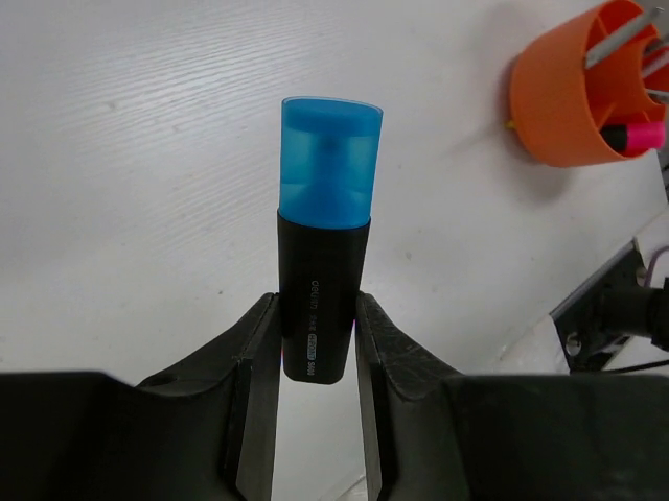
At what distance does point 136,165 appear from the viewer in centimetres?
27.7

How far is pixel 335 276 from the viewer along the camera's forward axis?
0.122 m

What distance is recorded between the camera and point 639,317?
1.555ft

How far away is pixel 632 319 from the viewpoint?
480mm

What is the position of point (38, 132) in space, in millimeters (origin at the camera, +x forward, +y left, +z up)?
(251, 186, 77)

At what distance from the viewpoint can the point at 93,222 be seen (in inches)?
10.48

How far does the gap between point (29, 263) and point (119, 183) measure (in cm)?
7.3

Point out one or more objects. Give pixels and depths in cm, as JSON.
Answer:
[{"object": "cup", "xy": [570, 104], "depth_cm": 36.8}, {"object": "short blue-black marker", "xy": [322, 271], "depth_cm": 12.1}, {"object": "pink marker", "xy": [638, 135], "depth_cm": 40.1}]

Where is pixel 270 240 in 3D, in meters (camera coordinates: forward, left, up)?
(0.323, 0.053, 0.012)

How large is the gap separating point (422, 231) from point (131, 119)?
0.853ft

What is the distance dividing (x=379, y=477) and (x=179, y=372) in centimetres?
4.2

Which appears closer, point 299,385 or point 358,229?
point 358,229

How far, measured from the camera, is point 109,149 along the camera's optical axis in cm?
26.9

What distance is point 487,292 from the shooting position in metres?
0.436

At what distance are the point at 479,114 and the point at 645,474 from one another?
1.455ft

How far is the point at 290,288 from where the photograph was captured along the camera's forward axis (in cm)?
12.8

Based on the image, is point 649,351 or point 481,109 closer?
point 481,109

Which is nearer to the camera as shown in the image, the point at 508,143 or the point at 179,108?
the point at 179,108
